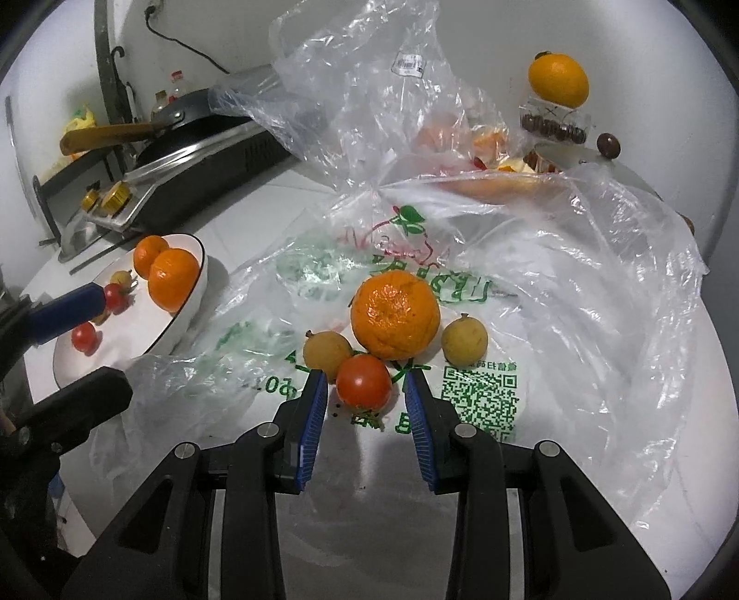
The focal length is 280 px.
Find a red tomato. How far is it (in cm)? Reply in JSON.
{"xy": [363, 381], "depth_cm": 11.7}
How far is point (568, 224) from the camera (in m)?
0.12
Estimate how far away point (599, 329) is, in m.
0.12
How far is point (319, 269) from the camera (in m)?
0.20
